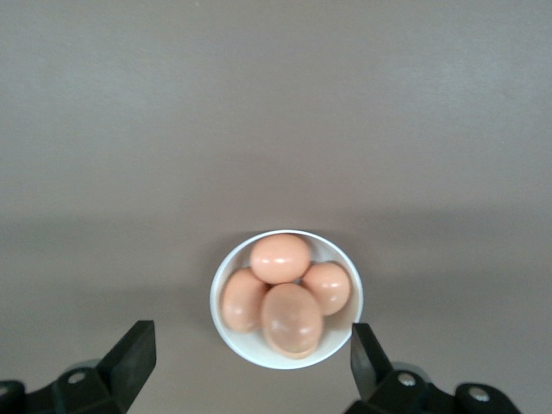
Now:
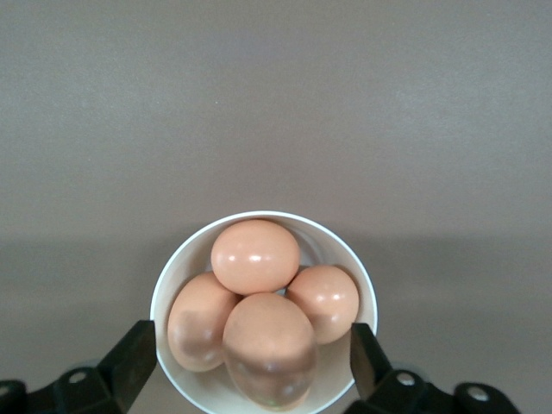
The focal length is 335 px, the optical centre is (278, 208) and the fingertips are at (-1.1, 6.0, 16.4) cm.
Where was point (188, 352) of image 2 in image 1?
[237, 321]
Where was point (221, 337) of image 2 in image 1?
[258, 312]
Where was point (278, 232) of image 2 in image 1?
[294, 241]
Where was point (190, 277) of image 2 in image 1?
[234, 271]
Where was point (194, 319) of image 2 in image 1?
[240, 301]
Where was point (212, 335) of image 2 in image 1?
[253, 310]
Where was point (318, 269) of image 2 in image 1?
[322, 266]
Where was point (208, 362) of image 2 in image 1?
[250, 328]
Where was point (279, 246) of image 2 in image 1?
[295, 252]
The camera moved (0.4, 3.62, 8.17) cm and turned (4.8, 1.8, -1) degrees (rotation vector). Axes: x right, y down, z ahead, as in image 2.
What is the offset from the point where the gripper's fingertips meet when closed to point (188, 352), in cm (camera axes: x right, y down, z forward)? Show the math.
Match in image 1: (237, 321)
Lens distortion: small
Without the rotation = (237, 321) rotated by (-4.8, -1.8, 1) degrees = (222, 353)
Shift in x = 222 - 188 = 34 px
Pixels from centre = 222 - 278 = -56 px
Depth = (focal length * move right - pixels from centre * move ahead) / shift = (335 * 0.4 - (-56) * 8.17) / 34 = (134 - (-457.52)) / 34 = 591.52 / 34 = 17.4 cm
Right of the camera = (x - centre x) * depth / focal length = (188 - 278) * 17.4 / 335 = -4.7 cm
Down from the camera = (y - centre y) * depth / focal length = (352 - 208) * 17.4 / 335 = 7.5 cm
From the fingertips = (right, down, depth) - fingertips = (-4.7, 7.5, 17.4) - (-1.1, 6.0, 16.4) = (-3.6, 1.5, 1.0) cm
Between the fingers? maybe
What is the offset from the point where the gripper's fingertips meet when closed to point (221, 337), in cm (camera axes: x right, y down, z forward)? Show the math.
Match in image 1: (258, 312)
Lens distortion: small
Without the rotation = (258, 312) rotated by (-4.8, -1.8, 1) degrees = (245, 343)
Shift in x = 245 - 221 = 24 px
Pixels from centre = 245 - 278 = -33 px
Depth = (focal length * move right - pixels from centre * move ahead) / shift = (335 * 0.4 - (-33) * 8.17) / 24 = (134 - (-269.61)) / 24 = 403.61 / 24 = 16.8 cm
Right of the camera = (x - centre x) * depth / focal length = (221 - 278) * 16.8 / 335 = -2.9 cm
Down from the camera = (y - centre y) * depth / focal length = (337 - 208) * 16.8 / 335 = 6.5 cm
From the fingertips = (right, down, depth) - fingertips = (-2.9, 6.5, 16.8) - (-1.1, 6.0, 16.4) = (-1.8, 0.5, 0.4) cm
Between the fingers? yes
